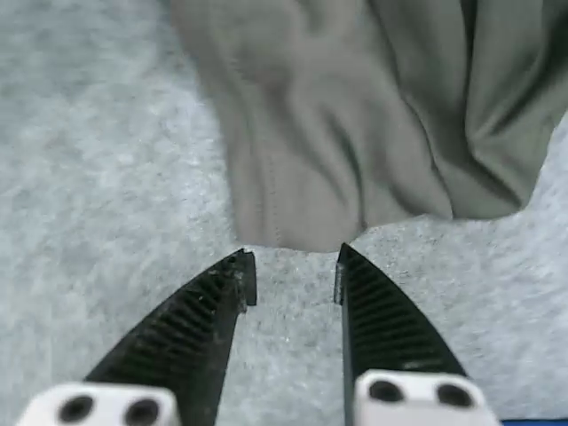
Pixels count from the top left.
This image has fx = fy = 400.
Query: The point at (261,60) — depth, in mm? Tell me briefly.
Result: About 137mm from the camera.
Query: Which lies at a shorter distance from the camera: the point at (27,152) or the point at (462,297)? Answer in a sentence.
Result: The point at (27,152) is closest.
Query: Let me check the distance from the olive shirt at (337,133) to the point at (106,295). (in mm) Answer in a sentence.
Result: I get 121mm.
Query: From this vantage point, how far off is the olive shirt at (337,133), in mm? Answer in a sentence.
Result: That's 150mm.
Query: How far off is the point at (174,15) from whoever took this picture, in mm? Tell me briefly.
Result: 132mm from the camera.
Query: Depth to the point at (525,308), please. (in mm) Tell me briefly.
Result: 193mm, roughly.
